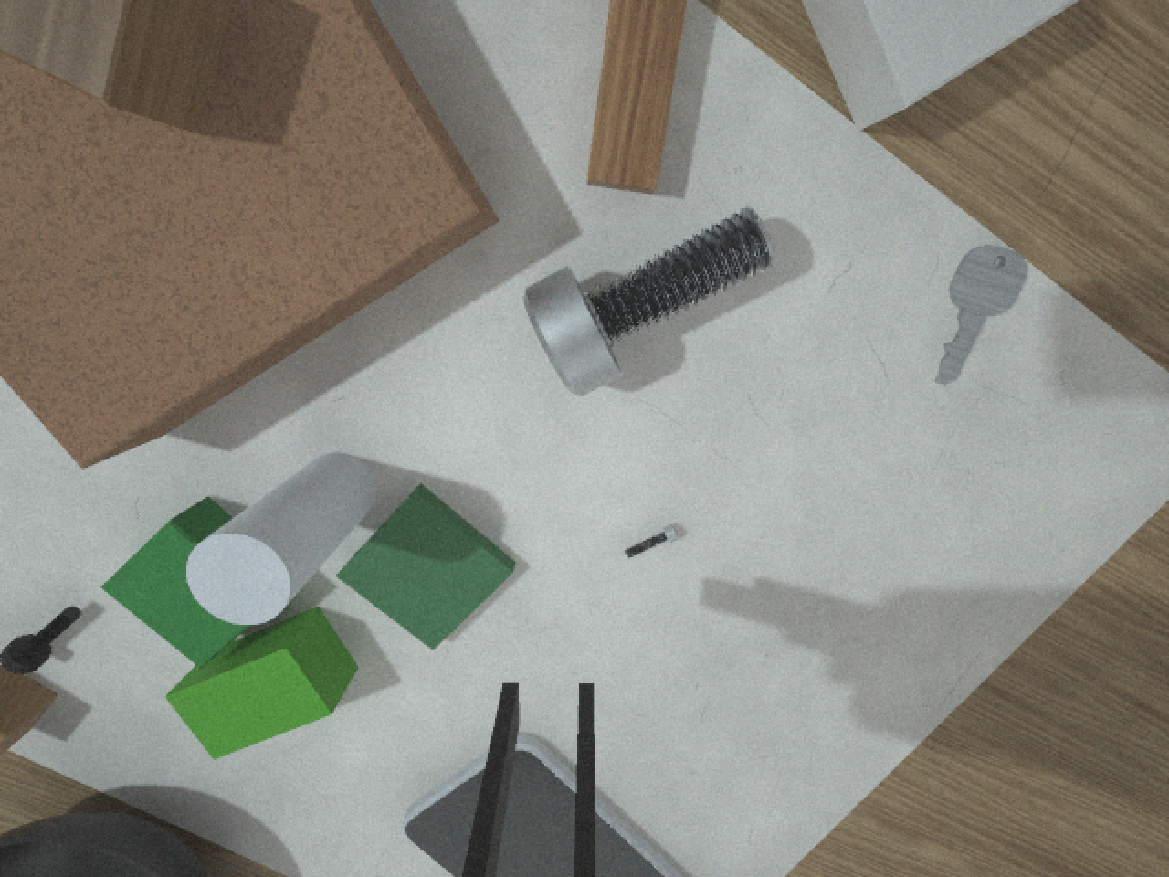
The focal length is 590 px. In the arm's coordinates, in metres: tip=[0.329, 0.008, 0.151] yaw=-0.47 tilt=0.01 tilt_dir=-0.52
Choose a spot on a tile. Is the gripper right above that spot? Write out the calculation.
Tile: at (426, 567)
Spot straight below the gripper: (563, 546)
Offset right in the picture ~ -0.051 m
Offset up in the picture ~ -0.005 m
Picture right, in the arm's axes = (cos(yaw), sin(yaw)) = (cos(-0.47), sin(-0.47)) = (0.892, -0.453)
Picture up, in the arm's axes = (-sin(yaw), cos(yaw)) = (0.453, 0.892)
Move = offset right * picture right + offset up * picture up = -0.051 * (0.892, -0.453) + (-0.005) * (0.453, 0.892) = (-0.048, 0.019) m
Target = tip + move = (0.329, 0.008) + (-0.048, 0.019) = (0.281, 0.027) m
Length of the move = sqrt((-0.048)**2 + 0.019**2) = 0.052 m
Lined up (within 0.02 m)? 0.052 >= 0.02, so no
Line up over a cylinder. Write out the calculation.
Cylinder: at (280, 539)
Spot straight below the gripper: (563, 546)
Offset right in the picture ~ -0.074 m
Offset up in the picture ~ 0.034 m
Picture right, in the arm's axes = (cos(yaw), sin(yaw)) = (cos(-0.47), sin(-0.47)) = (0.892, -0.453)
Picture up, in the arm's axes = (-sin(yaw), cos(yaw)) = (0.453, 0.892)
Move = offset right * picture right + offset up * picture up = -0.074 * (0.892, -0.453) + 0.034 * (0.453, 0.892) = (-0.051, 0.064) m
Target = tip + move = (0.329, 0.008) + (-0.051, 0.064) = (0.278, 0.072) m
Length of the move = sqrt((-0.051)**2 + 0.064**2) = 0.082 m
Lined up already (within 0.02 m)? 0.082 >= 0.02, so no
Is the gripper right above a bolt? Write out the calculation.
Bolt: at (652, 541)
Spot straight below the gripper: (563, 546)
Offset right in the picture ~ 0.034 m
Offset up in the picture ~ 0.005 m
Picture right, in the arm's axes = (cos(yaw), sin(yaw)) = (cos(-0.47), sin(-0.47)) = (0.892, -0.453)
Picture up, in the arm's axes = (-sin(yaw), cos(yaw)) = (0.453, 0.892)
Move = offset right * picture right + offset up * picture up = 0.034 * (0.892, -0.453) + 0.005 * (0.453, 0.892) = (0.033, -0.011) m
Target = tip + move = (0.329, 0.008) + (0.033, -0.011) = (0.362, -0.003) m
Length of the move = sqrt(0.033**2 + (-0.011)**2) = 0.035 m
Lined up (within 0.02 m)? 0.035 >= 0.02, so no
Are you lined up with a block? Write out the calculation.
Block: at (265, 684)
Spot straight below the gripper: (563, 546)
Offset right in the picture ~ -0.108 m
Offset up in the picture ~ -0.043 m
Picture right, in the arm's axes = (cos(yaw), sin(yaw)) = (cos(-0.47), sin(-0.47)) = (0.892, -0.453)
Picture up, in the arm's axes = (-sin(yaw), cos(yaw)) = (0.453, 0.892)
Move = offset right * picture right + offset up * picture up = -0.108 * (0.892, -0.453) + (-0.043) * (0.453, 0.892) = (-0.116, 0.011) m
Target = tip + move = (0.329, 0.008) + (-0.116, 0.011) = (0.213, 0.019) m
Length of the move = sqrt((-0.116)**2 + 0.011**2) = 0.117 m
Lined up (within 0.02 m)? 0.117 >= 0.02, so no
